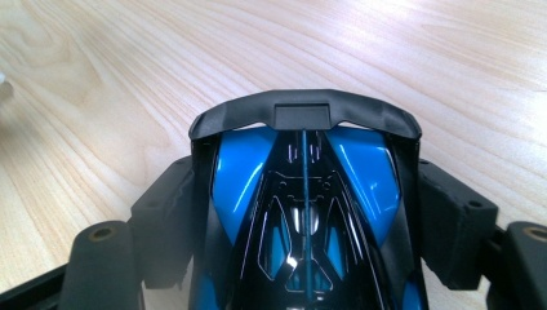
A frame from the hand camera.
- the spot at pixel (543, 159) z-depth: 5 in
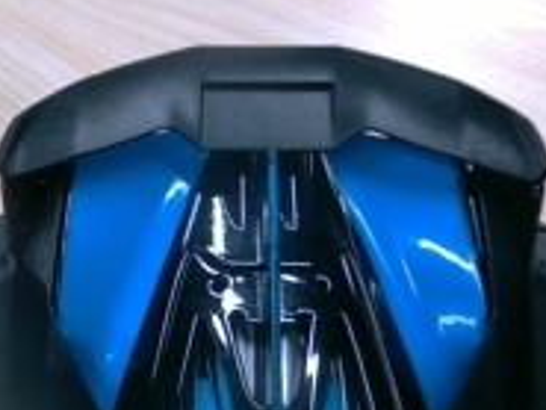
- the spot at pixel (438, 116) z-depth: 3 in
